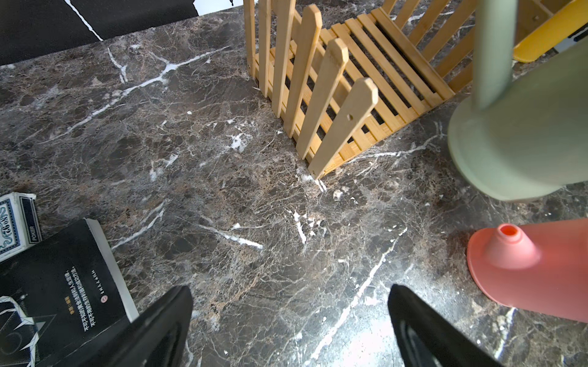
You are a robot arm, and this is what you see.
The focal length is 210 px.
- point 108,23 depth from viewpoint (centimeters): 32
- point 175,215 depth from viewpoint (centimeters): 26
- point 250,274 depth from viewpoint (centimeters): 25
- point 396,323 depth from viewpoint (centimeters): 9
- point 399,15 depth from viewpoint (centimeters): 37
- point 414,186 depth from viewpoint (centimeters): 31
